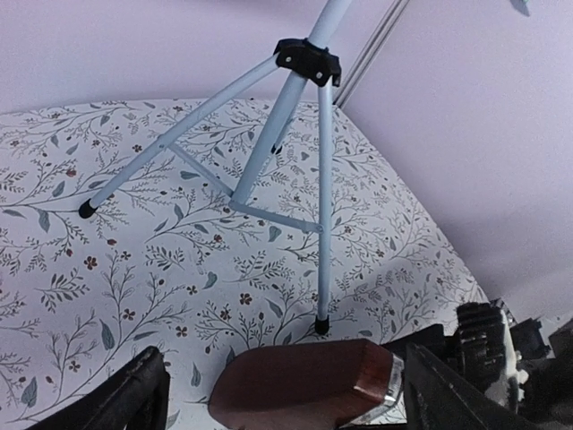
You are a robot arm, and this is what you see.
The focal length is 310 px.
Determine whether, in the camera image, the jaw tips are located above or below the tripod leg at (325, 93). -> below
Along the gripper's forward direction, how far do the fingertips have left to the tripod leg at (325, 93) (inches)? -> 8.7 in
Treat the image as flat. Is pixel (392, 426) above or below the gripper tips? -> below
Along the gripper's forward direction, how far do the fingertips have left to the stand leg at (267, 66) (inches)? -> 8.9 in
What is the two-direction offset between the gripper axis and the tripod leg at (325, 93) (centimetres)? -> 3.6 cm to the right; 7.1 cm up
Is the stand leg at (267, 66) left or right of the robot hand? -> left
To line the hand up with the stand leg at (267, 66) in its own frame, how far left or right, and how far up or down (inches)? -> 0.6 in to the left; 3.8 in up
